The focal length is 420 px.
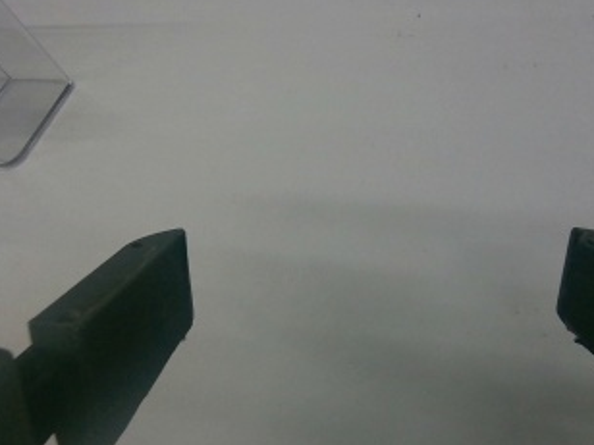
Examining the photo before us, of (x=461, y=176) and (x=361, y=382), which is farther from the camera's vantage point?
(x=461, y=176)

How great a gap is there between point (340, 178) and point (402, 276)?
47 millimetres

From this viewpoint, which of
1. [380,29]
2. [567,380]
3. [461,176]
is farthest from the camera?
[380,29]

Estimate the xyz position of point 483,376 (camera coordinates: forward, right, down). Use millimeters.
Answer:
(114, 53, 44)

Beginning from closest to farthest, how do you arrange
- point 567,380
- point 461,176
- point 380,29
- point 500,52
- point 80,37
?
1. point 567,380
2. point 461,176
3. point 500,52
4. point 380,29
5. point 80,37

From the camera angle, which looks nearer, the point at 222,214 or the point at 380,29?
the point at 222,214

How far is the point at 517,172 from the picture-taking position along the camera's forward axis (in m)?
0.145

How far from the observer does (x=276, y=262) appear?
14.8cm

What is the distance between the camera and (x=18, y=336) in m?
0.156

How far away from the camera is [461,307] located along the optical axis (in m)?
0.125

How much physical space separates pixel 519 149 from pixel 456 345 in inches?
3.11

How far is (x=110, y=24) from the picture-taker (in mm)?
254

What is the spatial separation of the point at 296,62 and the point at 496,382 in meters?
0.160

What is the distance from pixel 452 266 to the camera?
133mm

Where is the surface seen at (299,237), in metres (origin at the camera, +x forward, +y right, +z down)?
(0.151, 0.001, 0.006)

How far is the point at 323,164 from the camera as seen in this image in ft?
0.544

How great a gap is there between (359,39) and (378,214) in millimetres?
100

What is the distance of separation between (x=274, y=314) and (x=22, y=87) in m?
0.192

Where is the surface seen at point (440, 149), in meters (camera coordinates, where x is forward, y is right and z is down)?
(0.157, 0.055, -0.028)

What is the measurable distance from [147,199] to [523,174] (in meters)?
0.146

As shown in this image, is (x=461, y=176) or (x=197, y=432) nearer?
(x=197, y=432)

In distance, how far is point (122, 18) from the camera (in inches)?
10.02

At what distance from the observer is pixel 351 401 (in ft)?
0.391
